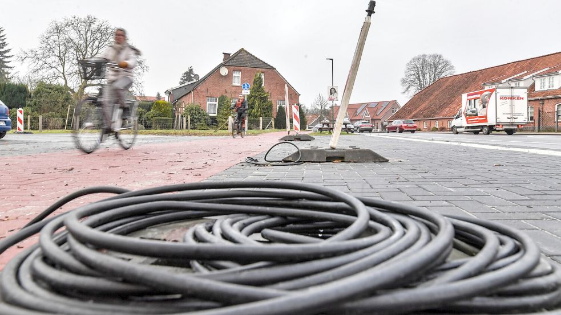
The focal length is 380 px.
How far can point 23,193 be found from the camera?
300cm

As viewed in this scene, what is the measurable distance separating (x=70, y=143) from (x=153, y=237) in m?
10.6

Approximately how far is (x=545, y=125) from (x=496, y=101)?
1077cm

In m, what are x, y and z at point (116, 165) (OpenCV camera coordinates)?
(-2.18, 0.11, 5.01)

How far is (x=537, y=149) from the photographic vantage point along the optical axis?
25.9 ft

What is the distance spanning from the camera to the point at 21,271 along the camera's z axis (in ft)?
3.35

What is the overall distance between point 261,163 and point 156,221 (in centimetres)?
340

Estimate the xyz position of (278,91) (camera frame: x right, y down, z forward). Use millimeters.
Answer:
(-193, -7480, 42594)

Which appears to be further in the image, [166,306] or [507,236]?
[507,236]

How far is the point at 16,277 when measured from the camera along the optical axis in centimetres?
99

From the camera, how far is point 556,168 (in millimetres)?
4480

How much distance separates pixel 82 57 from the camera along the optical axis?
1217 inches

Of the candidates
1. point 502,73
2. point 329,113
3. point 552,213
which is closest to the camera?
point 552,213

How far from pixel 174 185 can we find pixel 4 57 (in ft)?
244

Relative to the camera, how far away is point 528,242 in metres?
1.19

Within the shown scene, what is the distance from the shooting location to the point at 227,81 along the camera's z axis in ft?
134

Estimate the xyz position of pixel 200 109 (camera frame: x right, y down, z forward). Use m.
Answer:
(-7.25, -4.40, 34.19)

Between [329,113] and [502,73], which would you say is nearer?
[502,73]

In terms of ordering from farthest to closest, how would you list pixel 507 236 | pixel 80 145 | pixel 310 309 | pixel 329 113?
pixel 329 113
pixel 80 145
pixel 507 236
pixel 310 309

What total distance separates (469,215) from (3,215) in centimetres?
282

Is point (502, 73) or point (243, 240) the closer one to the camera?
point (243, 240)

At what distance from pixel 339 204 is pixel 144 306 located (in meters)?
0.93

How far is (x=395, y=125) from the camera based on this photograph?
36.5 m
